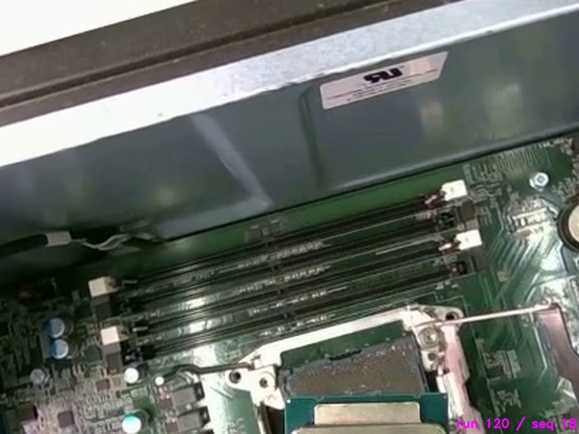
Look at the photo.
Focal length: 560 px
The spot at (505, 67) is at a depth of 140 mm.
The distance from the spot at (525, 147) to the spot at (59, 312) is 214 mm.
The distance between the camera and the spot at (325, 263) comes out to 238 mm.
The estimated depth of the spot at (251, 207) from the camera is 226 mm.
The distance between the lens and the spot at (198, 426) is 229 mm.
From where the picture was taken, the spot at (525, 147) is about 237 mm away.
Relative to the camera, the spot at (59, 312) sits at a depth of 249 mm.
